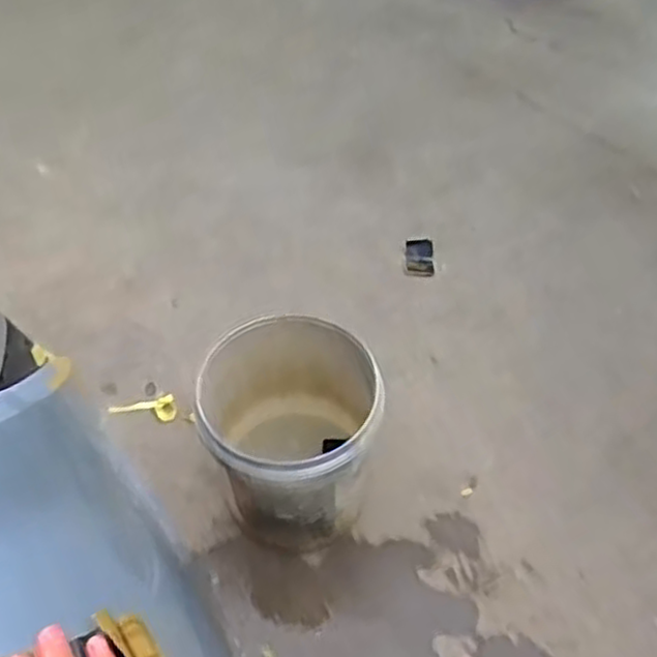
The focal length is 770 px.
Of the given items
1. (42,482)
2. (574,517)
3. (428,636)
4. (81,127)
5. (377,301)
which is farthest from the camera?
(81,127)

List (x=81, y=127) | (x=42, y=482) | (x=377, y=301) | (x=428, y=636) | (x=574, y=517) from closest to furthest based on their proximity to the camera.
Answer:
(x=42, y=482)
(x=428, y=636)
(x=574, y=517)
(x=377, y=301)
(x=81, y=127)

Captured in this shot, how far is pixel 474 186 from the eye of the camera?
1937mm

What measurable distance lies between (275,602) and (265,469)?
305 millimetres

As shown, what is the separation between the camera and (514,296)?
1.820m

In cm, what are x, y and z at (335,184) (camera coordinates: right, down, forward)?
(2.0, -40.1, 214.9)

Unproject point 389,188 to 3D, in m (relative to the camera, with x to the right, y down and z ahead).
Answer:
(0.163, -0.373, 2.055)

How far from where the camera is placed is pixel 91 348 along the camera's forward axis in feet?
5.491

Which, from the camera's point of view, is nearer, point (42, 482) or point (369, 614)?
point (42, 482)

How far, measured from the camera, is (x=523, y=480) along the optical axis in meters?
1.500

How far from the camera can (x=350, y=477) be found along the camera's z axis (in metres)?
1.237

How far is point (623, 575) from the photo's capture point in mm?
1369

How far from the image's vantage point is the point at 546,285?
180.1 centimetres

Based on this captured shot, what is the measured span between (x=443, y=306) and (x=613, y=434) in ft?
1.587

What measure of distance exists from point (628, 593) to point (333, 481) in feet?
1.892

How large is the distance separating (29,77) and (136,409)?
4.322 ft

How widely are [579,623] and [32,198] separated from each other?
1.650 meters

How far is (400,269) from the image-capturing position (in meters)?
1.799

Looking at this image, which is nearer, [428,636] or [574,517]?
[428,636]

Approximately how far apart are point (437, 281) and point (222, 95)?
97.0 cm

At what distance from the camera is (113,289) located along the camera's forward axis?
177.4 cm

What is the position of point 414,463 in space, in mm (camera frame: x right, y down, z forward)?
(174, 272, 1558)

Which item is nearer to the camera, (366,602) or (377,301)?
(366,602)
